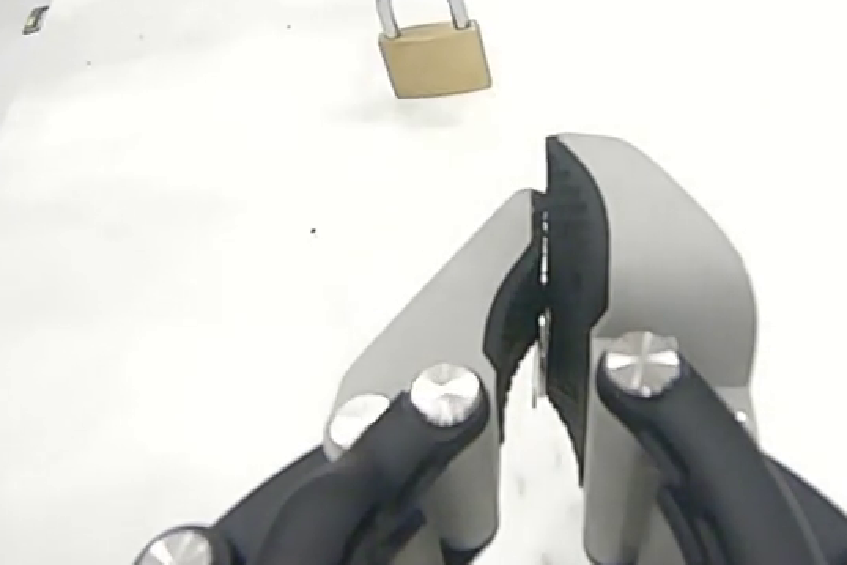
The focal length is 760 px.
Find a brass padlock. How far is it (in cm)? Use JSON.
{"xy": [432, 60], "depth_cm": 32.9}
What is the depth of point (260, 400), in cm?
24.1
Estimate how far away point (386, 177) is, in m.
0.307
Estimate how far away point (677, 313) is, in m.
0.096
